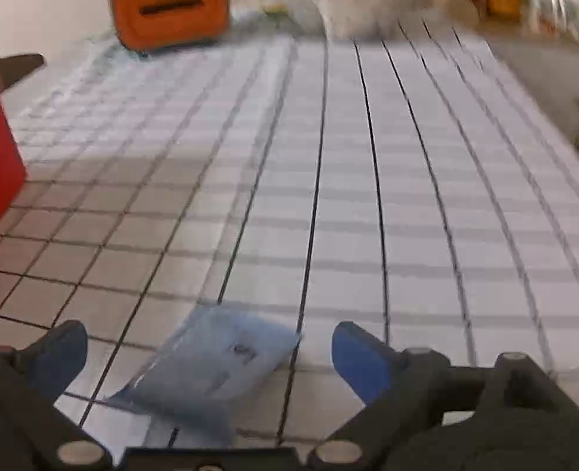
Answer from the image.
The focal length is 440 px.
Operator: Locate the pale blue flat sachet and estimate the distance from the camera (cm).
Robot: x=214, y=368, 20.5 centimetres
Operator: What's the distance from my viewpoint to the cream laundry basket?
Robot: I don't see a cream laundry basket.
